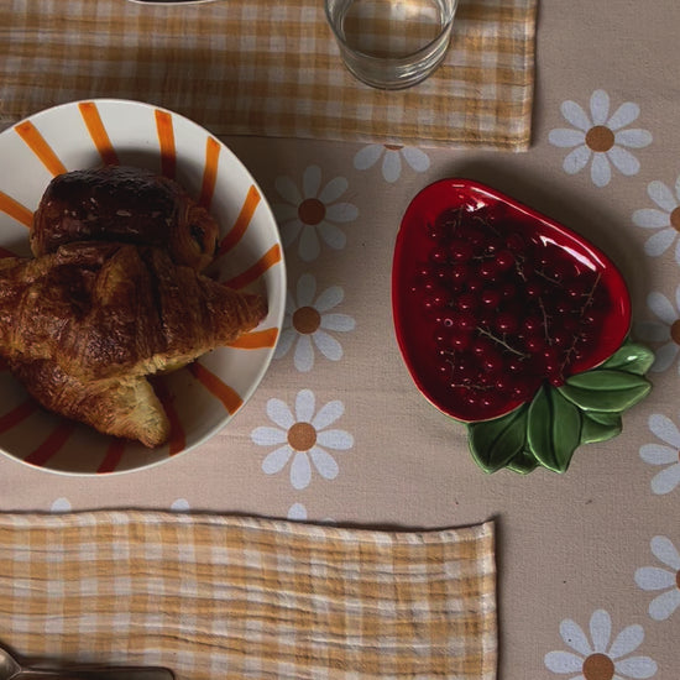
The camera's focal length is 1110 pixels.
Measured point to point, the green ceramic leaf located at (605,390) and the strawberry-shaped ceramic dish located at (513,325) are 73 mm apart.
Between the surface at (108,182) and the chocolate croissant pastry located at (124,213), the distance is 21 mm.
The z-distance from the camera to the green ceramic leaf located at (605,390) is 674 mm.
